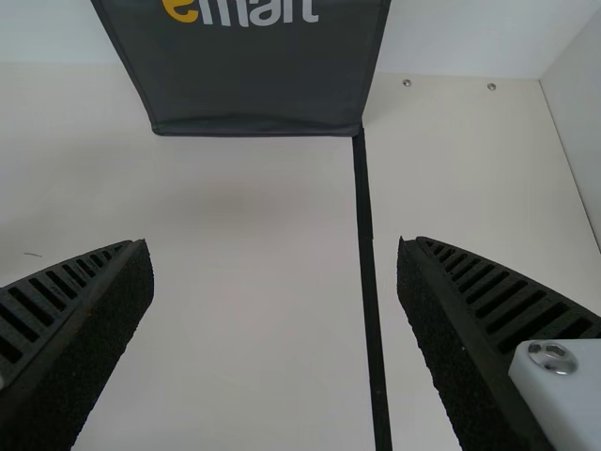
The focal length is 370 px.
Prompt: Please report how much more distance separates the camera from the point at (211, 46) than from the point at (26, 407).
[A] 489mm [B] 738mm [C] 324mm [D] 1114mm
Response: [C]

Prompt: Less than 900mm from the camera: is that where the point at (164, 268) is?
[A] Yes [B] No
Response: [A]

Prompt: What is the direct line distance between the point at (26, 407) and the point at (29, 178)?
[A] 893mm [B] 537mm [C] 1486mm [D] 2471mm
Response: [B]

